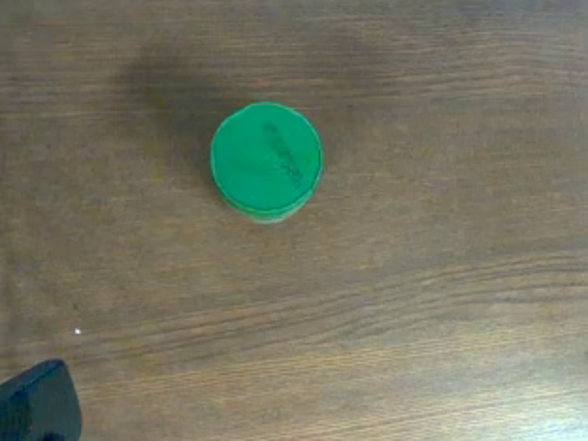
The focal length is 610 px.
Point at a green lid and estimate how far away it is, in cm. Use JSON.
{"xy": [266, 153], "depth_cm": 36.2}
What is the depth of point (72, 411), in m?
0.10
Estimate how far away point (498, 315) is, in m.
0.46
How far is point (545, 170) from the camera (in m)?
0.49
